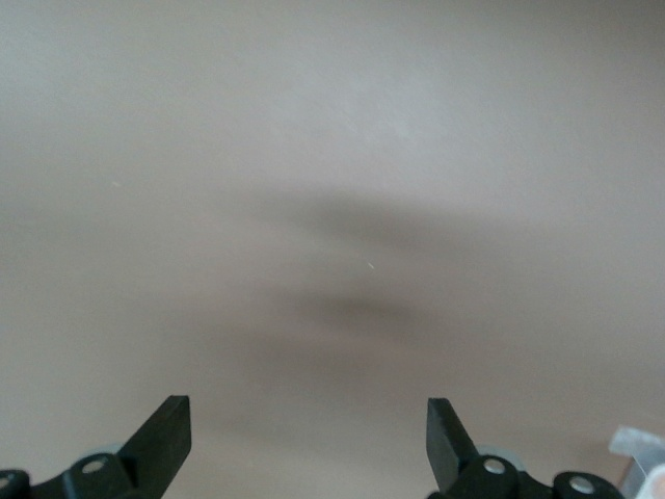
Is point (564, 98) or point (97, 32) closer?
point (564, 98)

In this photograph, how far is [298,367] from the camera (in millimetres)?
433

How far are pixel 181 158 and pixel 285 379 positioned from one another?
255 millimetres

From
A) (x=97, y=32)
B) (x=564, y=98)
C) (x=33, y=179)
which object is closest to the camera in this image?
(x=564, y=98)

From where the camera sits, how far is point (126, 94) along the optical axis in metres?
0.39

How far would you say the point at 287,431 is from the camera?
45.2cm

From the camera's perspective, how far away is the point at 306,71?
36.6 centimetres

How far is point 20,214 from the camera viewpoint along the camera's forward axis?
0.43 m

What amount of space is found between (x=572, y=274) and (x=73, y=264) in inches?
20.26

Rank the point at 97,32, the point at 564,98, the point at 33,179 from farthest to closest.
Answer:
the point at 33,179 → the point at 97,32 → the point at 564,98

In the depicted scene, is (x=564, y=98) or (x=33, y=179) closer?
(x=564, y=98)

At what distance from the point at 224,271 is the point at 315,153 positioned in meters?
0.15

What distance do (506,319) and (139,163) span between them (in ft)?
1.30

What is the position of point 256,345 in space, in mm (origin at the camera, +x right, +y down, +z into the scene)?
(-86, 98, 433)

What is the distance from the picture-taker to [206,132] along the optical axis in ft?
1.28

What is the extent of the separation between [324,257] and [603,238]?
26.0 cm

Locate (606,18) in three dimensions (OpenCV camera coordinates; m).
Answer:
(0.223, -0.194, 0.330)

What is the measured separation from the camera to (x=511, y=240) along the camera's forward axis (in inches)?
14.87

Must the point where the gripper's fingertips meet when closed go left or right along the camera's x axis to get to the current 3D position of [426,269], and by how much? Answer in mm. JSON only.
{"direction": "right", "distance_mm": 99}

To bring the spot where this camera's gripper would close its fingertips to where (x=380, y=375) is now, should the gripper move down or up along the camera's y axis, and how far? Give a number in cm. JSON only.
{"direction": "down", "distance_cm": 6.6}

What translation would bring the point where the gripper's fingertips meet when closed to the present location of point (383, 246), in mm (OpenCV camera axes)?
(57, -69, 229)

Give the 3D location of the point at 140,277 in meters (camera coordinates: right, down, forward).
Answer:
(-0.210, 0.025, 0.431)

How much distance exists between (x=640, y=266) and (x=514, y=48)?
22.9cm

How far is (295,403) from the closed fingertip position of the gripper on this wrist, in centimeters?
29.9

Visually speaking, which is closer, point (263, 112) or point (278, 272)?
point (263, 112)

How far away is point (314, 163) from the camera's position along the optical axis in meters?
0.38

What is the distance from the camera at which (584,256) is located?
14.68 inches
